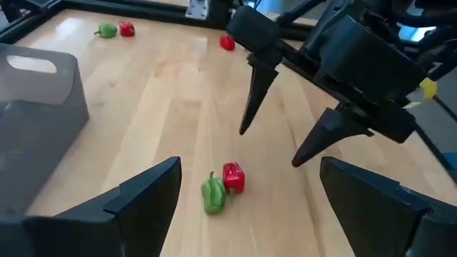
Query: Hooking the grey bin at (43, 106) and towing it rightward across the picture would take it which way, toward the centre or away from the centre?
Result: toward the centre
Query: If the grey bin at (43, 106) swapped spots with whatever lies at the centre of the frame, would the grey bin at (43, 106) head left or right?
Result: right
